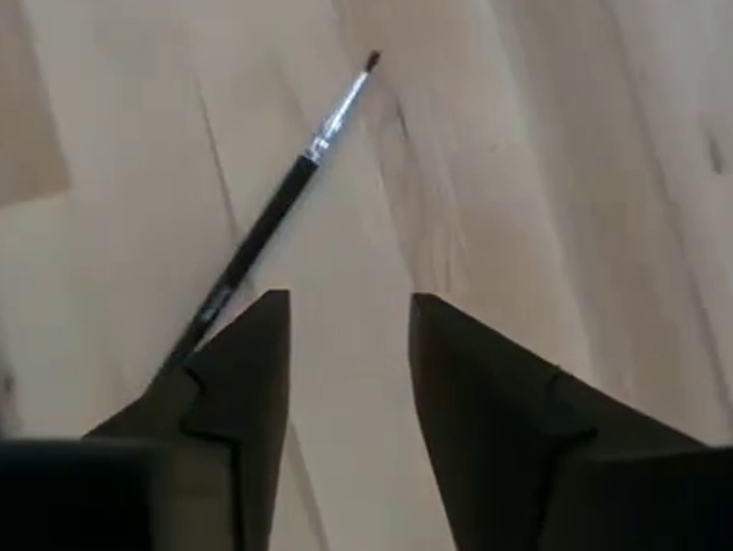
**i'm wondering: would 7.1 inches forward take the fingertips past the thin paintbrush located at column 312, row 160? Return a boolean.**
True

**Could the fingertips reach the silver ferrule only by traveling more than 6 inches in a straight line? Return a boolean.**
False

